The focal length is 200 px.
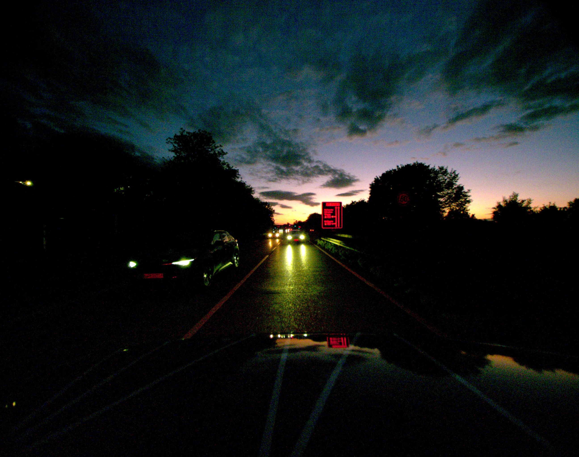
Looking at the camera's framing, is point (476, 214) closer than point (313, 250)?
No

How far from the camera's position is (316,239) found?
75.8 ft

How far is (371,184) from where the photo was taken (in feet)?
127

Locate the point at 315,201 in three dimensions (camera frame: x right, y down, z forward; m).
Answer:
(3.14, -3.61, 25.23)

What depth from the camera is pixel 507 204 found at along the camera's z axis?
2787 centimetres

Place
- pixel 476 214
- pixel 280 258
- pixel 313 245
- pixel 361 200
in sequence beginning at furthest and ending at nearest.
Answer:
pixel 476 214, pixel 361 200, pixel 313 245, pixel 280 258

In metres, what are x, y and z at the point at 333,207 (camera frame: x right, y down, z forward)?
(5.23, -2.82, 25.06)

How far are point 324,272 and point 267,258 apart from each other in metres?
4.67

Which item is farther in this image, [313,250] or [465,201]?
[465,201]

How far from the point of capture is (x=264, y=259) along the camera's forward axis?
11.3m

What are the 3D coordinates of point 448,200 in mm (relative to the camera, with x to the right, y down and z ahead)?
(20248, -3846, 26110)

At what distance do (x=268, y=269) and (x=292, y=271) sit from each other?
3.66 ft

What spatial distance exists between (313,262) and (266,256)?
369cm

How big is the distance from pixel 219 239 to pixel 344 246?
7.50 metres

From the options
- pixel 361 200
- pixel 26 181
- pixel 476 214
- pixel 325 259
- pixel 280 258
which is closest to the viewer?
pixel 325 259

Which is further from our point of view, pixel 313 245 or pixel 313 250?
pixel 313 245

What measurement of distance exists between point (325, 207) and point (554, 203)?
203 ft

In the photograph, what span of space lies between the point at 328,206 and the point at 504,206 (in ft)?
86.8

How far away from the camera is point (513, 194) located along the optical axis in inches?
1101

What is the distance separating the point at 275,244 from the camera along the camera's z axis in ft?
73.9

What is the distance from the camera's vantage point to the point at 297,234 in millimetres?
24034

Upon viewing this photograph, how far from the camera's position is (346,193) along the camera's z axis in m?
24.4

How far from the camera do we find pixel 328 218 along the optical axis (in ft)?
82.2
